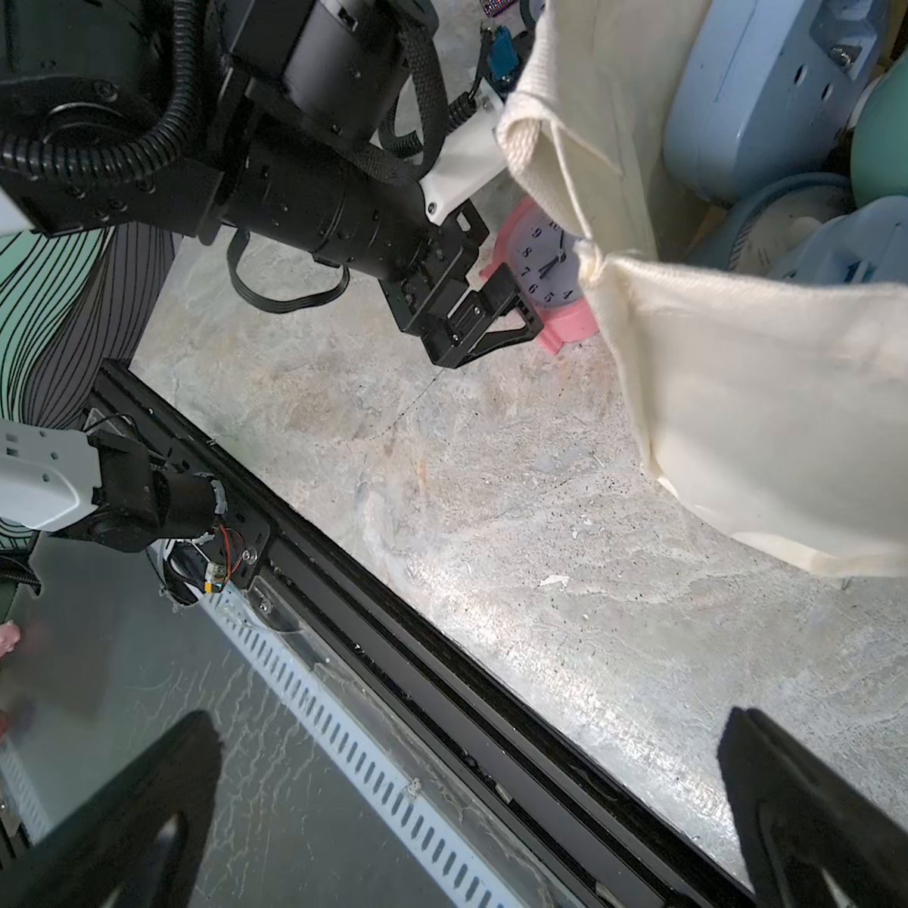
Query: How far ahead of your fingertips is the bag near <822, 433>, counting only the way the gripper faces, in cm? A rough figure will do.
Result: roughly 6 centimetres
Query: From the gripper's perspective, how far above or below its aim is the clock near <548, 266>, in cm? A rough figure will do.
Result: 3 centimetres up
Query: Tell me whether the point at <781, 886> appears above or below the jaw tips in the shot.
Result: below
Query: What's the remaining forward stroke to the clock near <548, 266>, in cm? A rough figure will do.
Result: roughly 35 centimetres
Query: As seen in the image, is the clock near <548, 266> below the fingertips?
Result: no
